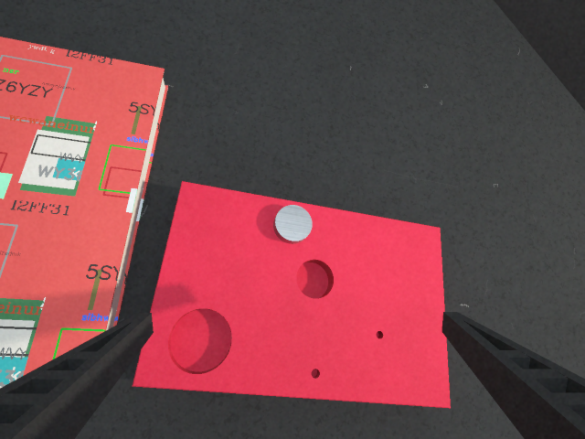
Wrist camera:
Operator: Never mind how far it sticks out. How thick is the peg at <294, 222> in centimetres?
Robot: 2.1
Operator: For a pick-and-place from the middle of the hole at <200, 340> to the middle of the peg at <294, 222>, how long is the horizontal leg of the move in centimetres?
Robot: 7.7
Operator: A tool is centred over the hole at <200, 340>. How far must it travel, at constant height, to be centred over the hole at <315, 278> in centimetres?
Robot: 6.7
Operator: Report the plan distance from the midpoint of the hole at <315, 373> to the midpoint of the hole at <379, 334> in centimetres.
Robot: 4.2
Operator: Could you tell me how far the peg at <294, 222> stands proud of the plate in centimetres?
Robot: 0.7
